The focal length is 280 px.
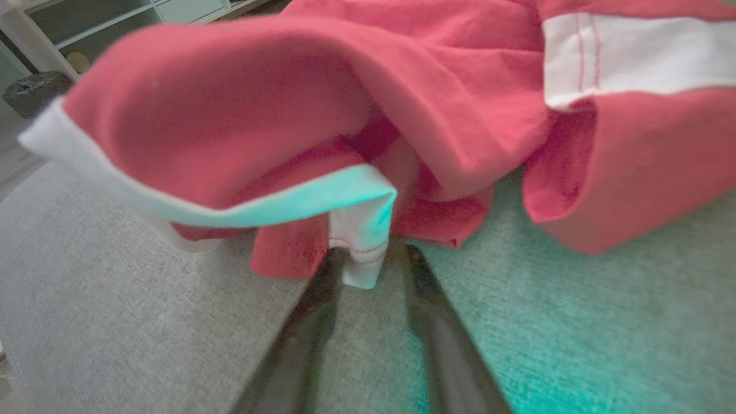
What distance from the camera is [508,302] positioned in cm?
8.7

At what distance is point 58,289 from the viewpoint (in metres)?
0.165

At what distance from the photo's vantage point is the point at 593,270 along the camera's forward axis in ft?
0.279

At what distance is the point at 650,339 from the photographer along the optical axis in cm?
7.2

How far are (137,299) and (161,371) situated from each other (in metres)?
0.046

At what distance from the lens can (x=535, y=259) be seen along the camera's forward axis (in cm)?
9.2

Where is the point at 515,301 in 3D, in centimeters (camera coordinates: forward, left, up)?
(8.7, -4.5, -2.2)

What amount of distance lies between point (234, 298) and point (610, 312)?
0.429 ft

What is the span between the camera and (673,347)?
0.228ft

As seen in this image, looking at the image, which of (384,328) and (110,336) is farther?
(110,336)

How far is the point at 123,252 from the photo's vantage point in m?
0.161

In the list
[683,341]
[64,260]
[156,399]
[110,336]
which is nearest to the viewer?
[683,341]

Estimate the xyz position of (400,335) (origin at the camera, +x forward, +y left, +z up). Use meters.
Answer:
(0.091, -0.010, -0.034)

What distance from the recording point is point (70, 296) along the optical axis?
0.518 feet

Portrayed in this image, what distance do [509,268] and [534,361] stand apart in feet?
0.092

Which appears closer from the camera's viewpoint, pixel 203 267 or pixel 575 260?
pixel 575 260

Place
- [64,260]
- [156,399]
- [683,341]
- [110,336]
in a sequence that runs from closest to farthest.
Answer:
[683,341] → [156,399] → [110,336] → [64,260]

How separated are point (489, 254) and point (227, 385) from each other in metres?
0.103

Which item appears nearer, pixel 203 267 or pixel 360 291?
pixel 360 291

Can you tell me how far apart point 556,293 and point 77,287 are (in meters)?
0.237

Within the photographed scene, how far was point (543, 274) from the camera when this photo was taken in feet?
0.291

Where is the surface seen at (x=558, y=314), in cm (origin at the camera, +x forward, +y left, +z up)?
(8.2, -5.5, -2.4)

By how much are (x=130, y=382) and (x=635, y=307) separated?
183 millimetres
